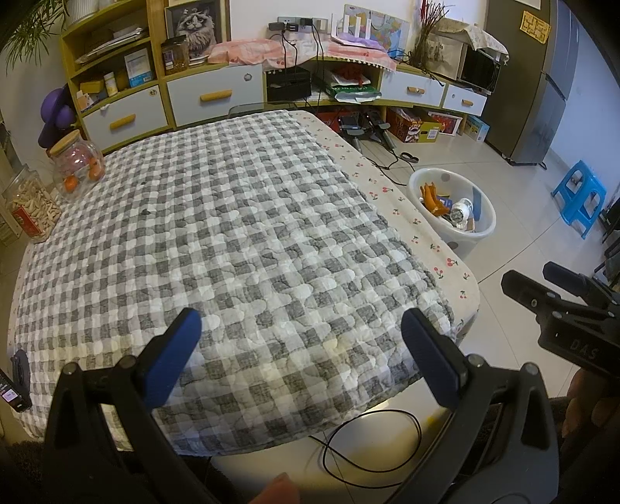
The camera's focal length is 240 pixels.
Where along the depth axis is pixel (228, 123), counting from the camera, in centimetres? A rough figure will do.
About 49 centimetres
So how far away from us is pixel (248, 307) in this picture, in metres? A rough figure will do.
About 0.23 metres
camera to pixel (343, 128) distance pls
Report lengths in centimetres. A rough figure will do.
About 95 centimetres
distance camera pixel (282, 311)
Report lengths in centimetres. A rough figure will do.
About 23 centimetres
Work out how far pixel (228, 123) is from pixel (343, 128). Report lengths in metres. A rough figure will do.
About 0.62 metres
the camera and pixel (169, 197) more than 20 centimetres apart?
Yes
